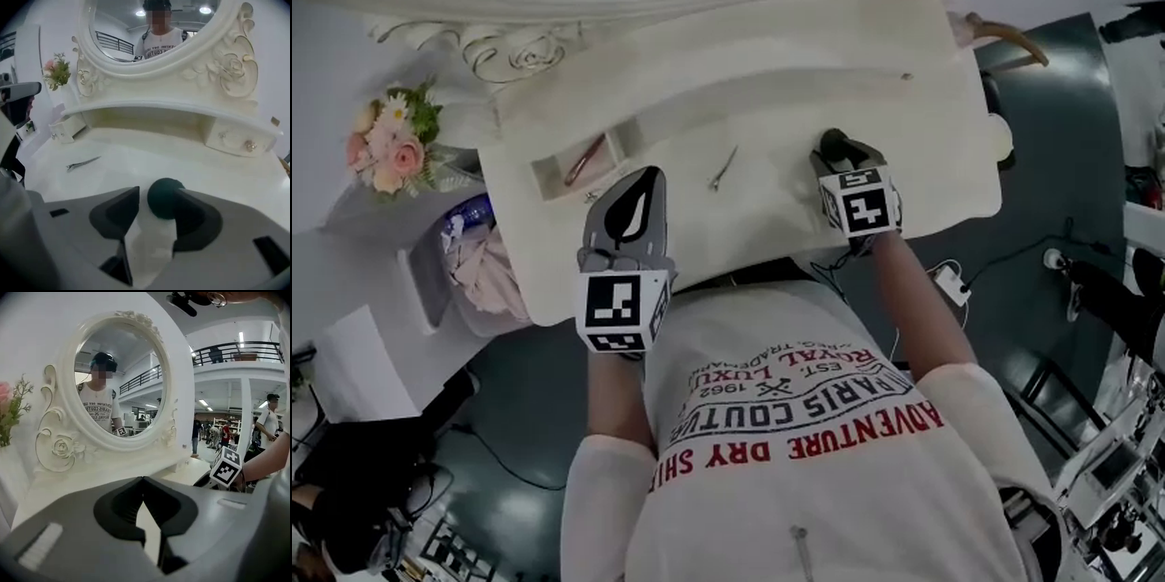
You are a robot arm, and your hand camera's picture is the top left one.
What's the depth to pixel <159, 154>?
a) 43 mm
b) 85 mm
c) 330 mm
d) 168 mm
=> d
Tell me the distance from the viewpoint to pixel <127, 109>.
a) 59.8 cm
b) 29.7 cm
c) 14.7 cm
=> b
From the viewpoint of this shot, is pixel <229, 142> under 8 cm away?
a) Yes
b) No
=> b
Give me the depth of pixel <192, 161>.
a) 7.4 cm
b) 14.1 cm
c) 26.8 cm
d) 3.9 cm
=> b
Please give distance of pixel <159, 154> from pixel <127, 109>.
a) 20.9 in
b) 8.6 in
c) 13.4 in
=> b
